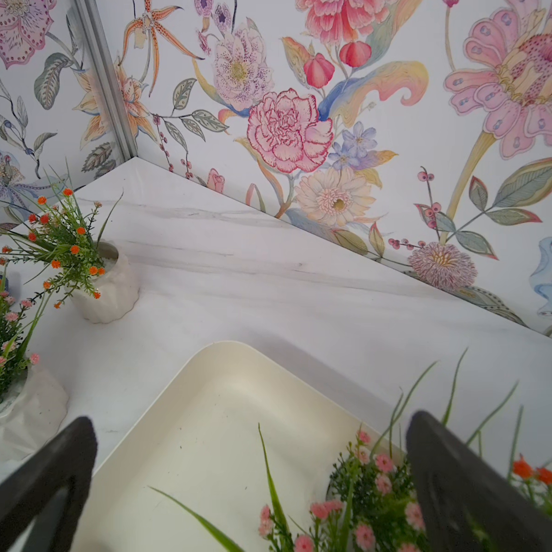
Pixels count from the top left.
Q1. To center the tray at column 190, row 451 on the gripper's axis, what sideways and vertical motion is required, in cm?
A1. left 6 cm, then down 24 cm

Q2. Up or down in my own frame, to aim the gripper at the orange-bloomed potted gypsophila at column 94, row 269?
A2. down

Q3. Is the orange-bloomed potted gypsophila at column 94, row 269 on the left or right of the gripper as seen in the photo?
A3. left

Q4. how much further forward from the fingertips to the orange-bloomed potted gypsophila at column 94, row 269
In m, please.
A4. ~0.24 m

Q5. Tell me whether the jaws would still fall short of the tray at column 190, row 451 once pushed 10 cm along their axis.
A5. yes

